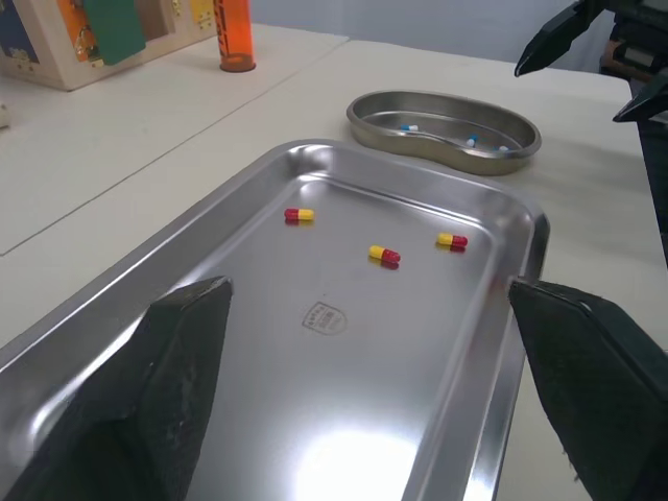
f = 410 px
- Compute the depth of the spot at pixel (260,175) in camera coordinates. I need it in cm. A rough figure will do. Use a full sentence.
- Looking through the camera, the spot at pixel (260,175) is about 30 cm away.
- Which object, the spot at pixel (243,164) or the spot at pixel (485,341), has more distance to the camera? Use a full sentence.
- From the camera's viewpoint, the farther of the spot at pixel (243,164) and the spot at pixel (485,341) is the spot at pixel (243,164).
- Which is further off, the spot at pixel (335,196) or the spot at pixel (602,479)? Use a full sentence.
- Measured from the camera, the farther of the spot at pixel (335,196) and the spot at pixel (602,479) is the spot at pixel (335,196).
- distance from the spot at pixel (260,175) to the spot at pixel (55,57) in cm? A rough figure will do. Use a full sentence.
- The straight-line distance between the spot at pixel (260,175) and the spot at pixel (55,57) is 32 cm.
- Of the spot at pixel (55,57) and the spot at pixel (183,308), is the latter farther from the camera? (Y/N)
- N
